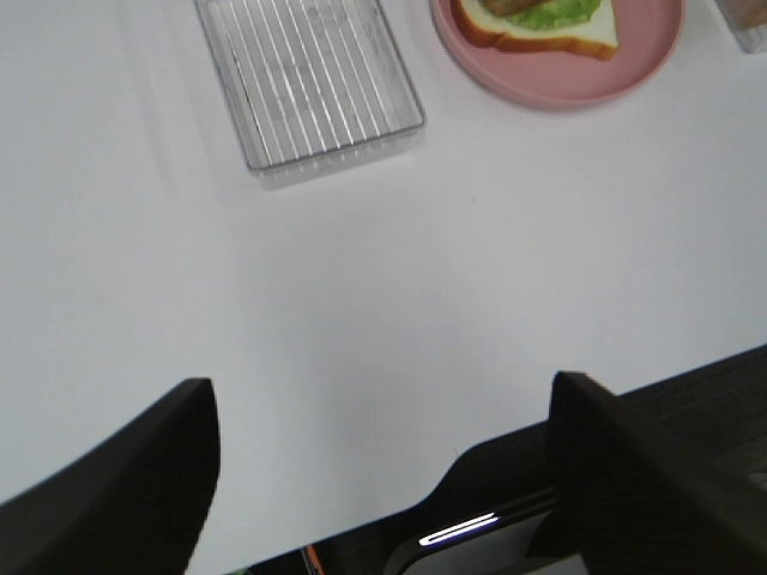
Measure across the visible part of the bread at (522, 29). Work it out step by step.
True size ≈ 12.5 cm
Opposite edges: (459, 29), (615, 29)
Apparent size = 615 − 459 = 156 px
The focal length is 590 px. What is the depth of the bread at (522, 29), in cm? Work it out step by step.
Distance from the camera = focal length × true size ÷ apparent size = 590 × 12.5 ÷ 156 = 47.3 cm
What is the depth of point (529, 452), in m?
0.441
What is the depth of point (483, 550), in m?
0.431
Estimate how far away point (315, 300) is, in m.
0.432
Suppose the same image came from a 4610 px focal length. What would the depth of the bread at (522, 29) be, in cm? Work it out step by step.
Distance from the camera = focal length × true size ÷ apparent size = 4610 × 12.5 ÷ 156 = 369.4 cm
